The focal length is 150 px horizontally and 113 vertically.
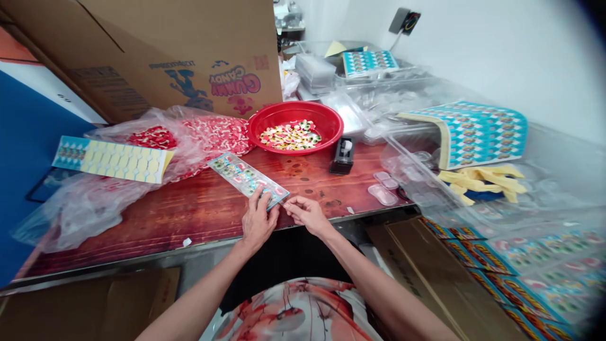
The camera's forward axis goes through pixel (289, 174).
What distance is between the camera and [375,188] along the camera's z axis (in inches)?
17.12

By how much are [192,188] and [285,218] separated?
0.309 meters

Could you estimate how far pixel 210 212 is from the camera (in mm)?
409

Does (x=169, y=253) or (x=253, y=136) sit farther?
(x=169, y=253)

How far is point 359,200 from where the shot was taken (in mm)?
417

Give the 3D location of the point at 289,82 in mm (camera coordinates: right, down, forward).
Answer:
(-1, -546, 666)

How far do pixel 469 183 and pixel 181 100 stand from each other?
0.949 meters

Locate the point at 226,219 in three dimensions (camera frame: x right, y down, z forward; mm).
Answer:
(-167, 159, 396)

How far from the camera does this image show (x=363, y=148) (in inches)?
21.19

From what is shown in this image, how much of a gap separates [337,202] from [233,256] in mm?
296

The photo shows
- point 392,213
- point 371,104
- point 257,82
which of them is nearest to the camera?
point 257,82

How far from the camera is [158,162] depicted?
1.205 feet

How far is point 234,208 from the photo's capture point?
1.362 feet

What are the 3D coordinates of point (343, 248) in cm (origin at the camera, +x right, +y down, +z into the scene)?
(10.1, 18.5, 27.8)

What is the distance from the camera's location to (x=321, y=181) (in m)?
0.456

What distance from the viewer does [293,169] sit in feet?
1.595

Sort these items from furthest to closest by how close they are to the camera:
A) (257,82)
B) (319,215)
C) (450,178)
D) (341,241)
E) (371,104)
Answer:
1. (371,104)
2. (257,82)
3. (450,178)
4. (319,215)
5. (341,241)

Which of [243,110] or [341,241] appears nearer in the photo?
[341,241]

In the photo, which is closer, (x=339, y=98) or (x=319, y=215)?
(x=319, y=215)

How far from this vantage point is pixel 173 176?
43.5 centimetres

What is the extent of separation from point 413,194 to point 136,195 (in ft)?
2.390

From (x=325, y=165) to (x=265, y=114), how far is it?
306 mm

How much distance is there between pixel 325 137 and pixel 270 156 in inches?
8.45
